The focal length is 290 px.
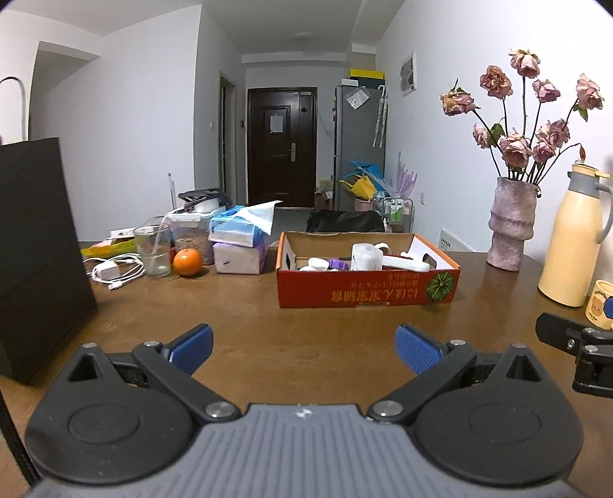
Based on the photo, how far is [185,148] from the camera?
250.3cm

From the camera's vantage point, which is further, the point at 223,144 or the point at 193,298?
the point at 223,144

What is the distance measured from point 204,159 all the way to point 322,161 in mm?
2294

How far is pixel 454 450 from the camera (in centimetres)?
4.1

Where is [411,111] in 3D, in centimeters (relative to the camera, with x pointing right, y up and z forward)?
(87.2, 117.7, 201.6)

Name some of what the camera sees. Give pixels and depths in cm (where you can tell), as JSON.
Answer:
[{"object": "glass", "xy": [153, 251]}, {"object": "white bottle", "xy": [367, 257], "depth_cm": 48.6}, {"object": "brown table", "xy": [268, 330], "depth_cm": 41.3}, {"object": "black bag", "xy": [35, 253]}, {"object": "red cardboard box", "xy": [368, 293], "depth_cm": 46.4}]

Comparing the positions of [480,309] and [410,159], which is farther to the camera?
[410,159]

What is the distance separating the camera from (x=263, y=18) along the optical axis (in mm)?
2503

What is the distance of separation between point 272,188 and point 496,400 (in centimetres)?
490.5

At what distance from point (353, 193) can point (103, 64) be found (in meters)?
3.282

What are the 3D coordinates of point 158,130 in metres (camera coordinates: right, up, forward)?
(-1.474, 1.256, 2.416)

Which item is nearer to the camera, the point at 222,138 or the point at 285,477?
the point at 285,477

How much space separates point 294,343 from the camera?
38.3 centimetres

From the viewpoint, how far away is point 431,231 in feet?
5.791

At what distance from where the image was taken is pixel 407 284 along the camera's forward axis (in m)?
0.460

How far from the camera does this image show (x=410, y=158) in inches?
84.58

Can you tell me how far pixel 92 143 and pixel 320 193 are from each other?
3417 mm

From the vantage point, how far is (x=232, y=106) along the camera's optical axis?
145.11 inches
